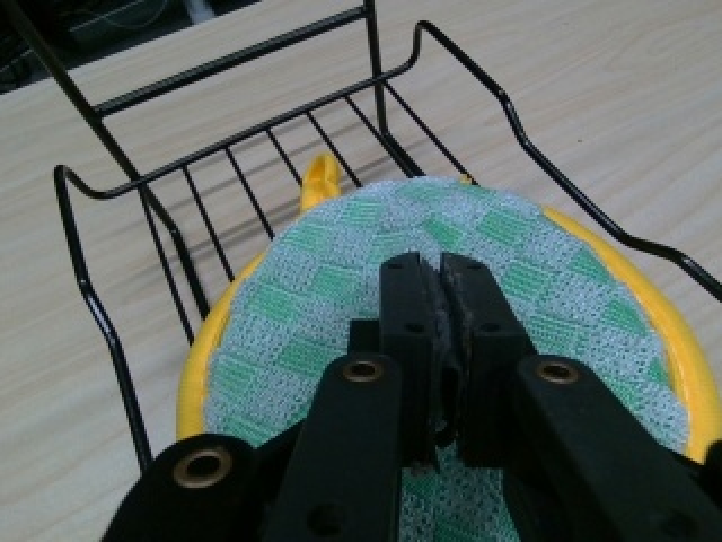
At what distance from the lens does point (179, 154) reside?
0.806ft

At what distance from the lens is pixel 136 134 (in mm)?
257

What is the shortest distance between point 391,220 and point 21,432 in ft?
0.501

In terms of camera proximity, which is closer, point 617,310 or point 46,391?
point 617,310

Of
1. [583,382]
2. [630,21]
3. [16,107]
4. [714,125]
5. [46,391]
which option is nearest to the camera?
[583,382]

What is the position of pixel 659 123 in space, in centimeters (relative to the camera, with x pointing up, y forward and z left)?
(6.8, 21.5, -13.6)

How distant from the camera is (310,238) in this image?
0.142 meters

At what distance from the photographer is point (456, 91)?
24.3 centimetres

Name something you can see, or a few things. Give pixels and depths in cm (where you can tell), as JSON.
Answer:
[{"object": "black wire rack", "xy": [93, 301]}, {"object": "round pot holder", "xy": [540, 272], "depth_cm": 12.1}]

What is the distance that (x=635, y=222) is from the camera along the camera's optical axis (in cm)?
19.0

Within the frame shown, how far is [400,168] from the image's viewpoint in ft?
0.711

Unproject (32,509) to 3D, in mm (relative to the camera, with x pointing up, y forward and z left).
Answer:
(-78, 165, 107)

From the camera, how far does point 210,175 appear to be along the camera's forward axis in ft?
0.767

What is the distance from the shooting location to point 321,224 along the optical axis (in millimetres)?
145

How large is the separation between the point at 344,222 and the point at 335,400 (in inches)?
3.32

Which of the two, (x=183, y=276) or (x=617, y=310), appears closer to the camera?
(x=617, y=310)

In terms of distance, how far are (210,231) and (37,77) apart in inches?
62.53

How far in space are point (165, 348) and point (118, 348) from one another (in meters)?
0.055
